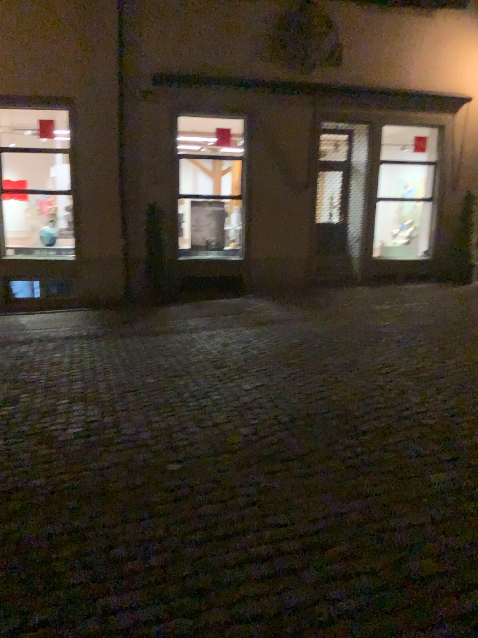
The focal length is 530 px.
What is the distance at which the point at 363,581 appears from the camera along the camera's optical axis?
2.33m

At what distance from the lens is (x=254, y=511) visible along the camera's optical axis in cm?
293

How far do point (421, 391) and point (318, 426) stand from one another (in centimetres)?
131

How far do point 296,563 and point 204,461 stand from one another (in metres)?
1.25

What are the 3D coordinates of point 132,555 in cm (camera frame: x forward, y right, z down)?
(258, -52, 119)

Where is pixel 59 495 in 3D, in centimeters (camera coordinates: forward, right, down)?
(324, -109, 113)

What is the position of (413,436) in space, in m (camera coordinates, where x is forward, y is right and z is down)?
(3.91, 1.30, 0.92)

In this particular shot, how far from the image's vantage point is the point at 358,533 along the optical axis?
269 centimetres

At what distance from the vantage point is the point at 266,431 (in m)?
4.12

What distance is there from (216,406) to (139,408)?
0.69 meters

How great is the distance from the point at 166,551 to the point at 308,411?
220cm

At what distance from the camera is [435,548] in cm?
254

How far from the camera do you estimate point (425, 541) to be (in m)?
2.60

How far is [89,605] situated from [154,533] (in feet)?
1.88

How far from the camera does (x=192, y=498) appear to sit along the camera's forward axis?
3102 millimetres

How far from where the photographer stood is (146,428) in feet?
13.9

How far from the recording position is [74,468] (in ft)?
11.8
